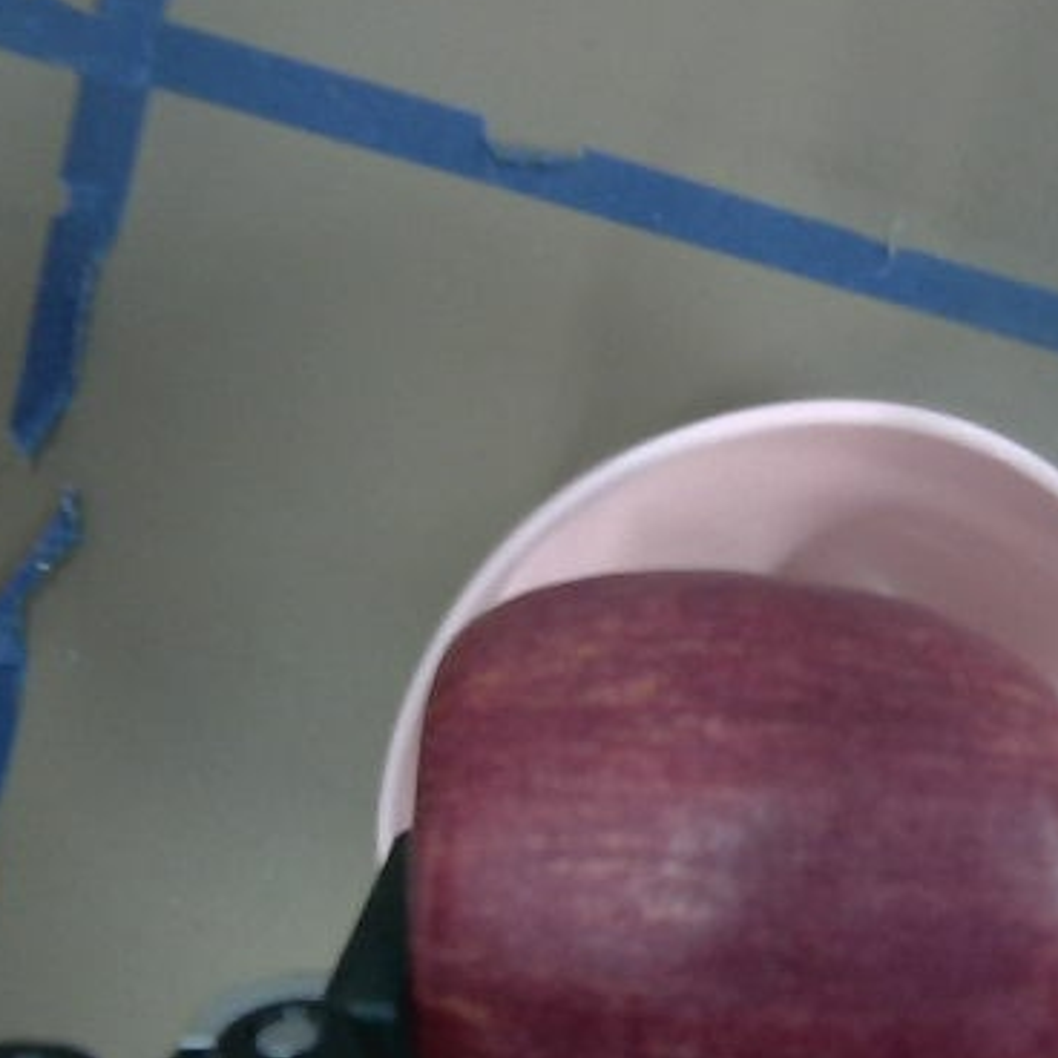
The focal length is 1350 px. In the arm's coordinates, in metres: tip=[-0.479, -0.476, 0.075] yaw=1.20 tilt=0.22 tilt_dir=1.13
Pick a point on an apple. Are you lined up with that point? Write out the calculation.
Apple: at (769, 927)
Where the gripper would land: (744, 902)
Offset right in the picture ≈ -0.008 m
Offset up in the picture ≈ 0.016 m
Picture right, in the arm's axes = (cos(yaw), sin(yaw)) = (cos(1.20), sin(1.20)) = (0.362, 0.932)
Picture up, in the arm's axes = (-sin(yaw), cos(yaw)) = (-0.932, 0.362)
Move = offset right · picture right + offset up · picture up = -0.008 · (0.362, 0.932) + 0.016 · (-0.932, 0.362) = (-0.018, -0.002) m
Goal = tip + move = (-0.479, -0.476) + (-0.018, -0.002) = (-0.497, -0.478) m
Distance to move = √((-0.018)² + (-0.002)²) = 0.018 m
Lined up (within 0.02 m)? 0.018 < 0.02, so yes
